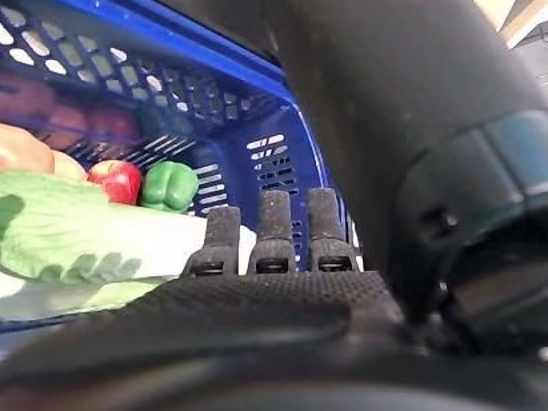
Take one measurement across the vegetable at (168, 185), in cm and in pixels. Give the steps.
Real size: about 6.7 cm
Opposite edges: (145, 181), (196, 191)
Size in pixels = sqrt((196 - 145)^2 + (191 - 181)^2) = 52 px
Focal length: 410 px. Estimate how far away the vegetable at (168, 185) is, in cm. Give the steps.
Depth = focal length * real size / size in pixels = 410 * 6.7 / 52 = 52.8 cm
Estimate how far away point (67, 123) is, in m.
0.455
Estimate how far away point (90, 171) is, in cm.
52.3
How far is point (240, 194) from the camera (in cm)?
56.6
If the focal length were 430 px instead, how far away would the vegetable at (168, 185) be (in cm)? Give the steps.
Depth = focal length * real size / size in pixels = 430 * 6.7 / 52 = 55.4 cm
